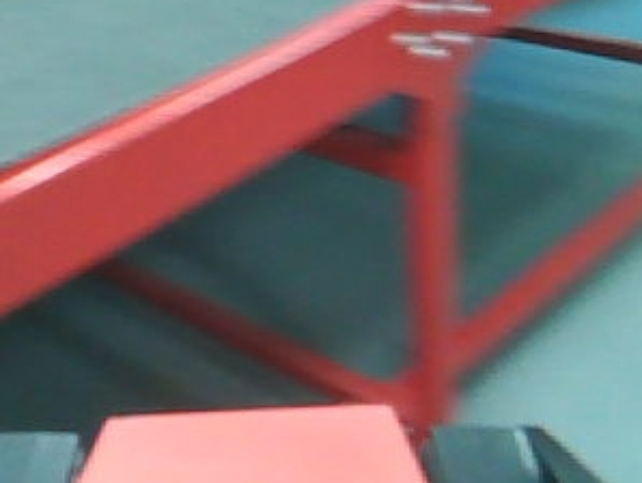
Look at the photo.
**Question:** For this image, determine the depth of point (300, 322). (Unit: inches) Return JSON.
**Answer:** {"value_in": 74.0}

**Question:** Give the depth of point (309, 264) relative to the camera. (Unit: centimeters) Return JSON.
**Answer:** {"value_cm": 204.0}

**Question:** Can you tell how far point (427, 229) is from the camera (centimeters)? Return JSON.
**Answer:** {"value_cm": 127.0}

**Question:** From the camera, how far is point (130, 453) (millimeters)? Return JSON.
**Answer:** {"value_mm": 107}

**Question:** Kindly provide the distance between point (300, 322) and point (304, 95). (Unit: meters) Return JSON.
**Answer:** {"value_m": 0.994}

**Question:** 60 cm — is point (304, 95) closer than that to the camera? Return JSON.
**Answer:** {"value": false}

